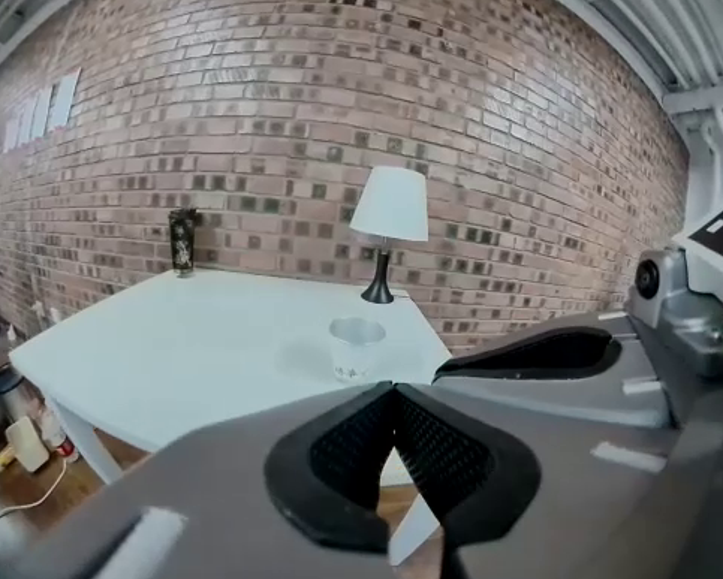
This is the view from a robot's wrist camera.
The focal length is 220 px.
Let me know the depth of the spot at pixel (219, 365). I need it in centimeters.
It's roughly 31.6 cm from the lens.
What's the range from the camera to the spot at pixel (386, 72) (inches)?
Roughly 21.6 in from the viewpoint.
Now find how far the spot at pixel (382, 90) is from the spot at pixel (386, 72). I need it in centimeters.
Close to 7.3 cm.
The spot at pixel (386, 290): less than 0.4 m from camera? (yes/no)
No
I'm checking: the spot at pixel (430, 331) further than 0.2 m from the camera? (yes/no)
Yes
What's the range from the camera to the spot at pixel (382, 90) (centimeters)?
Somewhere near 57.0 cm.
